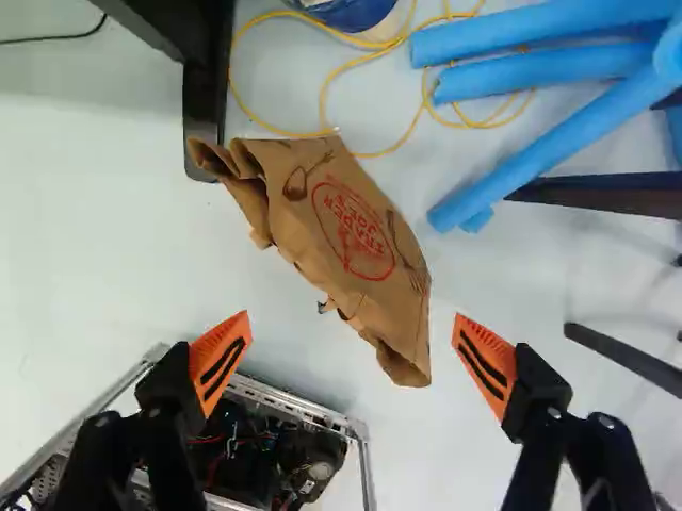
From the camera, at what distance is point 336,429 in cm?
64.1

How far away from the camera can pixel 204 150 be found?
0.223 meters

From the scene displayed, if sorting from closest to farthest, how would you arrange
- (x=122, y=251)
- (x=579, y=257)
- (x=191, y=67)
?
(x=191, y=67)
(x=122, y=251)
(x=579, y=257)

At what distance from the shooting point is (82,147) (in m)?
0.487

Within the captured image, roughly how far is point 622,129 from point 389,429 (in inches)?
37.27

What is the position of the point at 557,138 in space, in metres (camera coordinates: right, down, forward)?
(0.343, -0.210, 0.414)

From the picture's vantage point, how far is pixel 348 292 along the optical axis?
30.0 centimetres

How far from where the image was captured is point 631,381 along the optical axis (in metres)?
0.744

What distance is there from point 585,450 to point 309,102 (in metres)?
0.586

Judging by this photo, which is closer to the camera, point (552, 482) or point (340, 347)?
point (552, 482)

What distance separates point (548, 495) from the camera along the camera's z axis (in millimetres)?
76

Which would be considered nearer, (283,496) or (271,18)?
(271,18)

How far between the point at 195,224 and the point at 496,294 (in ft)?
2.368

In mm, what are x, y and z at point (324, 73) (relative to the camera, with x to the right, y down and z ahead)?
(-51, -368, 484)

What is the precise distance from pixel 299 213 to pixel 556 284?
690 millimetres

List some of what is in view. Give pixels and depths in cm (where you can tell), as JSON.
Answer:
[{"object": "thin yellow cord", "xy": [378, 45]}, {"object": "black table leg", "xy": [204, 96], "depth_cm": 43.9}]

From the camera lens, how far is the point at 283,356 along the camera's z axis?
25.43 inches

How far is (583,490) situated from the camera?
94 millimetres
